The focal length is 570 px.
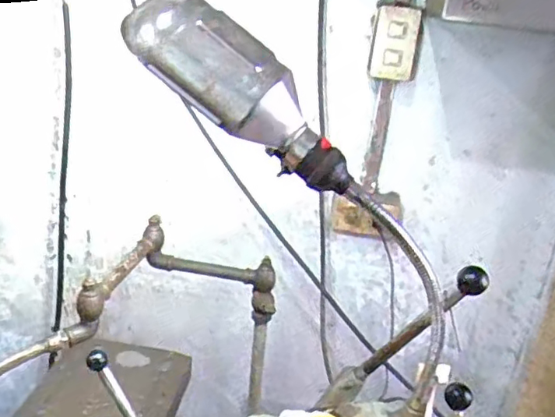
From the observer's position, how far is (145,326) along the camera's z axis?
1.24 m

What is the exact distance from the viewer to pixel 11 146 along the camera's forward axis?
1145mm

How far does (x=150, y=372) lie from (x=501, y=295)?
714mm

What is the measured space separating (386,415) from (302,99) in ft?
1.90

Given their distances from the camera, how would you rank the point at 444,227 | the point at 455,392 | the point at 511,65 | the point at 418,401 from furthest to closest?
the point at 444,227 > the point at 511,65 > the point at 455,392 > the point at 418,401

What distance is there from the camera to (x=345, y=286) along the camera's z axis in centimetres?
118.9

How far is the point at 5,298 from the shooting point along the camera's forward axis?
1.28 m

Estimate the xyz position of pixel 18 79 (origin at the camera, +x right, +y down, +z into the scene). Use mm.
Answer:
(-497, -248, 1088)

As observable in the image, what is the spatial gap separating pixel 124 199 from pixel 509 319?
0.84 m

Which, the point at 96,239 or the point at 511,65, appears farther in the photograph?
the point at 96,239

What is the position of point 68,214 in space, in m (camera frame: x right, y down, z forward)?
(-0.437, 0.013, 1.183)

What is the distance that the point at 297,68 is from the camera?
975mm

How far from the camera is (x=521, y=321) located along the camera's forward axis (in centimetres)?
115.8

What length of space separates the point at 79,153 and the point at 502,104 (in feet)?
2.67

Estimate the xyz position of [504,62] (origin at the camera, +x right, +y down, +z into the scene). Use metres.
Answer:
(0.364, -0.234, 0.910)

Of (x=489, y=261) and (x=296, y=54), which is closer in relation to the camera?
(x=296, y=54)

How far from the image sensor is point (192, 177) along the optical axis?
118.6 cm

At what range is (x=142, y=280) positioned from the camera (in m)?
1.22

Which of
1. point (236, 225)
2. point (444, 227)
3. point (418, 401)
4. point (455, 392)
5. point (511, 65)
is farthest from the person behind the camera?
point (236, 225)

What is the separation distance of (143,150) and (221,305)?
0.37 metres

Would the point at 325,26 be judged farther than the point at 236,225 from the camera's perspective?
No

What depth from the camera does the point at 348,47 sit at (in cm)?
95.9

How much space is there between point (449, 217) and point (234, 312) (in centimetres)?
49.6
